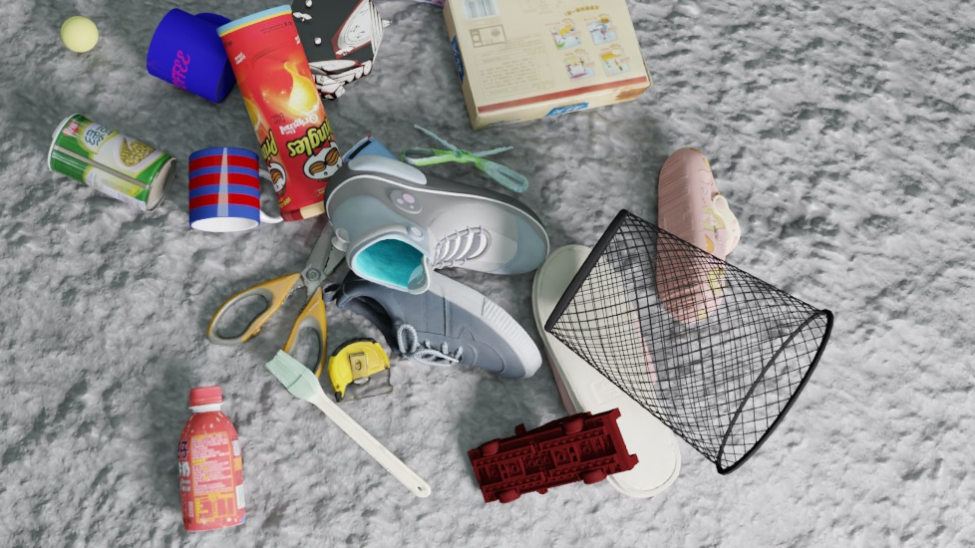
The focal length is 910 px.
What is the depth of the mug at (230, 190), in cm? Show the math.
Edge pixels: (189, 218), (282, 218)
True size parallel to the image plane: about 10.0 cm
Apparent size = 282 - 189 = 93 px
Depth = focal length * true size / apparent size = 910 * 10.0 / 93 = 97.8 cm
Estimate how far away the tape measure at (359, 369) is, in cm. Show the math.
Edge pixels: (327, 368), (390, 368)
True size parallel to the image plane: about 6.6 cm
Apparent size = 390 - 327 = 63 px
Depth = focal length * true size / apparent size = 910 * 6.6 / 63 = 95.3 cm
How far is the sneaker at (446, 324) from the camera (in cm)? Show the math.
Edge pixels: (326, 300), (528, 334)
True size parallel to the image plane: about 21.5 cm
Apparent size = sqrt((528 - 326)^2 + (334 - 300)^2) = 205 px
Depth = focal length * true size / apparent size = 910 * 21.5 / 205 = 95.4 cm
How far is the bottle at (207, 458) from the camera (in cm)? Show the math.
Edge pixels: (204, 386), (215, 529)
True size parallel to the image plane: about 14.5 cm
Apparent size = sqrt((215 - 204)^2 + (529 - 386)^2) = 143 px
Depth = focal length * true size / apparent size = 910 * 14.5 / 143 = 92.3 cm
